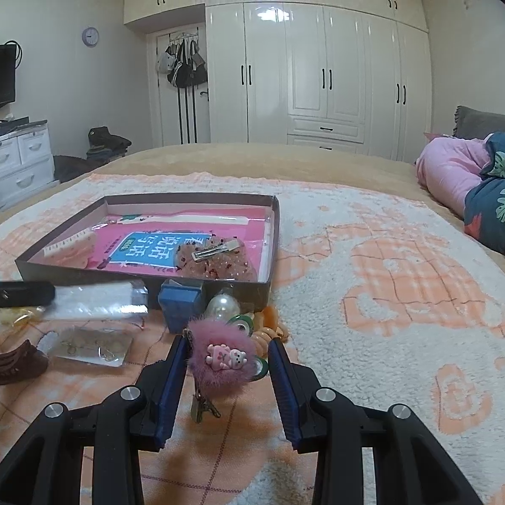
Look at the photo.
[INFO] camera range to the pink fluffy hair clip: 4.1 in
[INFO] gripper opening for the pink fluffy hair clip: 1.1 in
